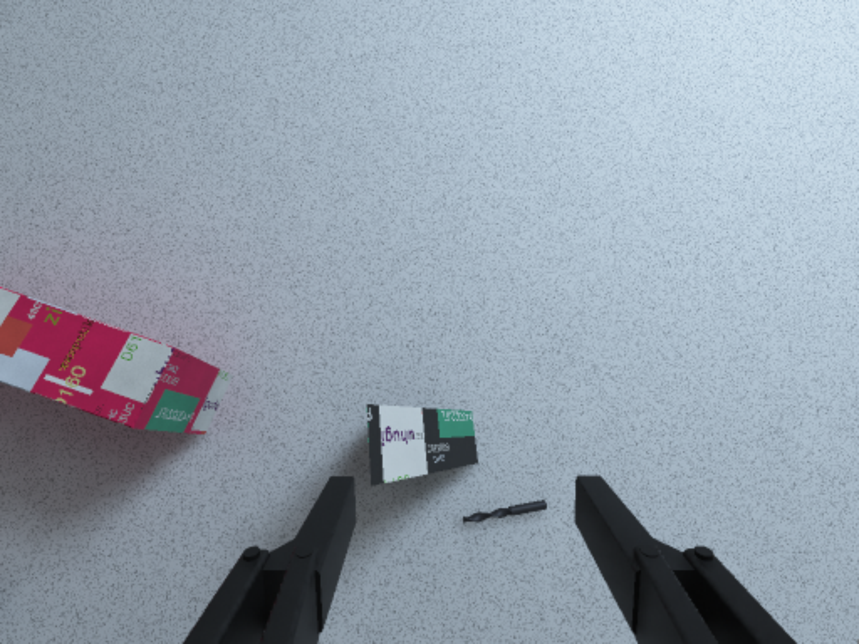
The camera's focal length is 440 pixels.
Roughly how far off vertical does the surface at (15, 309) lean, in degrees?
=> 90°
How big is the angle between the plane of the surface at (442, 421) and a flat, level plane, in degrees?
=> 57°
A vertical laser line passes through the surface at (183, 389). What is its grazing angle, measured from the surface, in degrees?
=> 0°
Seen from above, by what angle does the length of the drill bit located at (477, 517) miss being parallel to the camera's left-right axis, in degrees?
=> 9°
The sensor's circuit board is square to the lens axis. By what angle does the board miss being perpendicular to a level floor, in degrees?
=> 73°
